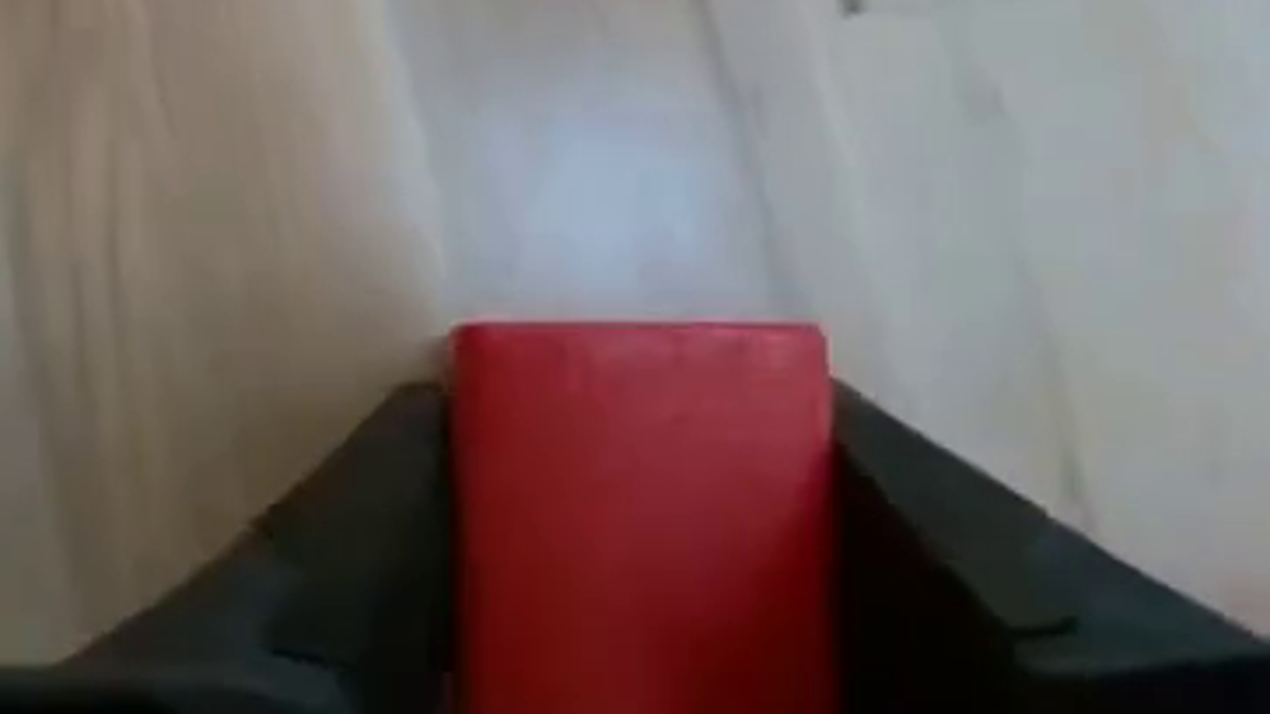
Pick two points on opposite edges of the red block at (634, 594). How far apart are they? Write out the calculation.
Physical size ≈ 2.9 cm
Edge pixels: (458, 596), (835, 593)
Apparent size = √((835 - 458)² + (596 - 593)²) = 377 px
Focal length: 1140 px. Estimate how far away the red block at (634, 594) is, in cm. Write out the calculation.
Depth = focal length · physical size / apparent size = 1140 · 2.9 / 377 = 8.8 cm
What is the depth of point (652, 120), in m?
0.123
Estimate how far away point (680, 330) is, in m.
0.091
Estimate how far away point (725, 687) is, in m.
0.085
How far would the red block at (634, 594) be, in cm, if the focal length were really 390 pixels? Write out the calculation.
Depth = focal length · physical size / apparent size = 390 · 2.9 / 377 = 3.0 cm
